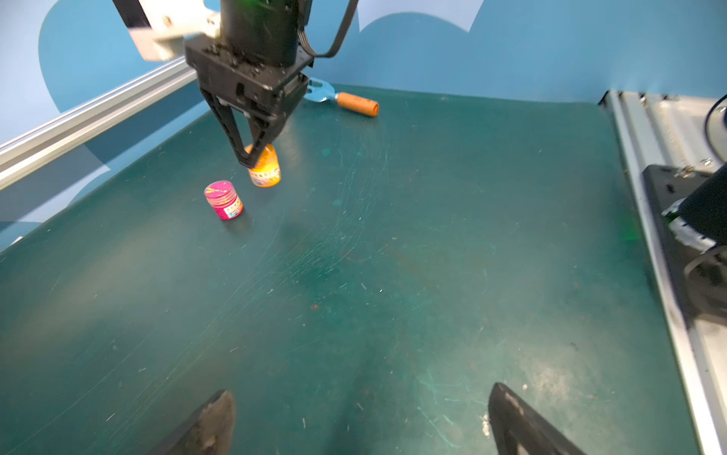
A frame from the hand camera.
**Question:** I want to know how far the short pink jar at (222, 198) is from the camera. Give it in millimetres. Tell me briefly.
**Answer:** The short pink jar at (222, 198) sits 301 millimetres from the camera.

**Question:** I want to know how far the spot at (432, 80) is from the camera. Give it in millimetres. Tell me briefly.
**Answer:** The spot at (432, 80) sits 487 millimetres from the camera.

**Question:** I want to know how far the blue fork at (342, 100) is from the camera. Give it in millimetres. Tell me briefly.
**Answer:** The blue fork at (342, 100) sits 454 millimetres from the camera.

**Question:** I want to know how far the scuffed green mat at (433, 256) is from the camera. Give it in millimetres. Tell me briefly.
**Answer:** The scuffed green mat at (433, 256) sits 266 millimetres from the camera.

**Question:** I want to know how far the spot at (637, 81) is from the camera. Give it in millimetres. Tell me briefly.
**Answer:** The spot at (637, 81) sits 401 millimetres from the camera.

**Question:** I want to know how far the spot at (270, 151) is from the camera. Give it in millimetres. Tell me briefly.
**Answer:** The spot at (270, 151) sits 258 millimetres from the camera.

